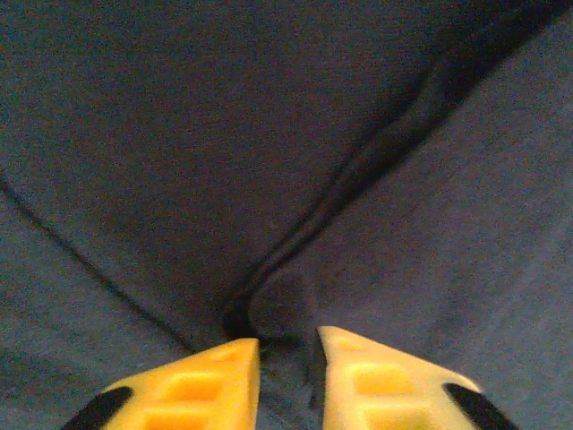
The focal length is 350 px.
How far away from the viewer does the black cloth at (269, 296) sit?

0.103 m

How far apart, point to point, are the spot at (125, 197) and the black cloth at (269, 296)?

0.048 m

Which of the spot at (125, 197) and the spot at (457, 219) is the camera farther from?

the spot at (457, 219)

